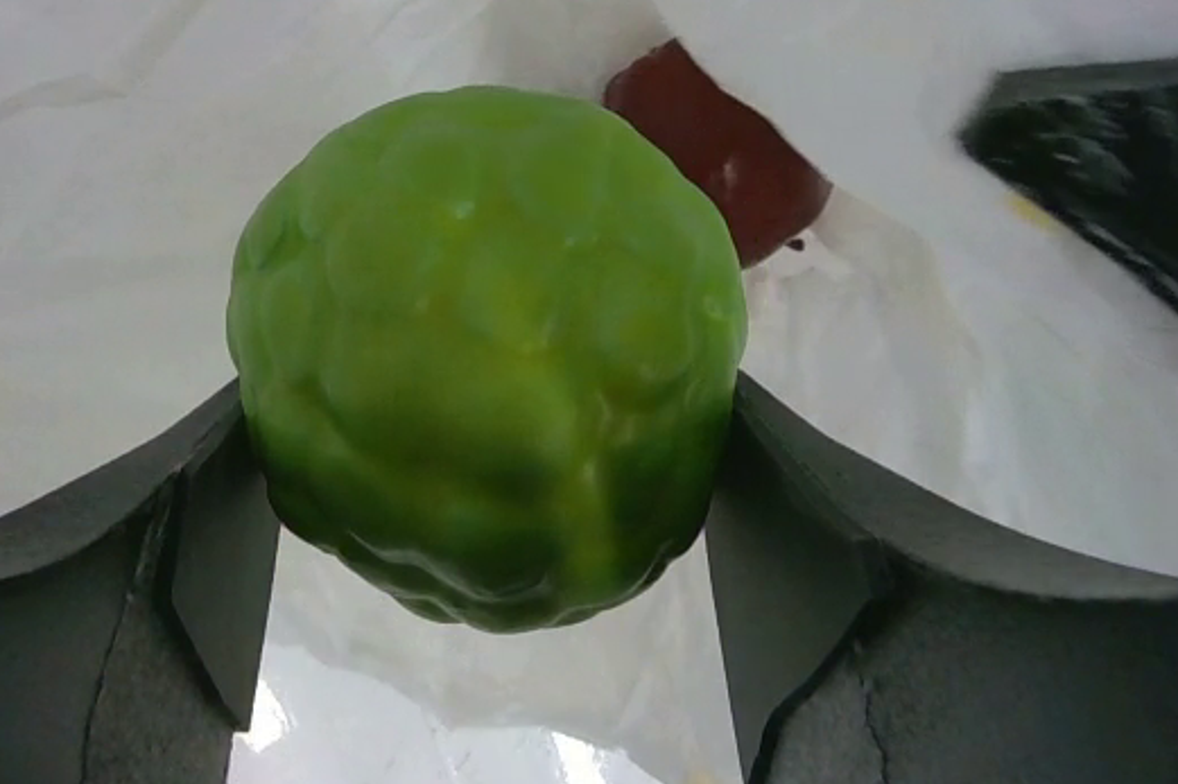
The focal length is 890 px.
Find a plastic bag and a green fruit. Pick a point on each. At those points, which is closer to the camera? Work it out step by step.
Plastic bag: pixel (37, 120), depth ≈ 22.2 cm
Green fruit: pixel (484, 312), depth ≈ 9.5 cm
Compare the depths: 9.5 < 22.2
Answer: green fruit
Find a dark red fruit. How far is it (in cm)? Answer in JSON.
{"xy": [767, 193], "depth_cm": 29.2}
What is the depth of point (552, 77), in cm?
33.3
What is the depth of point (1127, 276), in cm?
13.0
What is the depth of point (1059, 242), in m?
0.136
